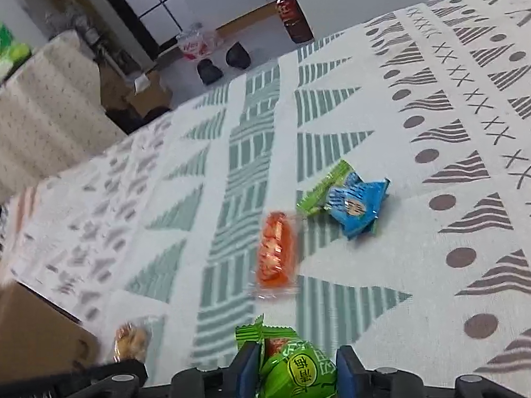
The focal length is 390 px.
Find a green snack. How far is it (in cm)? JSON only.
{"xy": [312, 204], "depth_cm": 27.7}
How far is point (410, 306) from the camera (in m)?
0.211
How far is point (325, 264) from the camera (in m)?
0.257
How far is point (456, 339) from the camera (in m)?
0.186
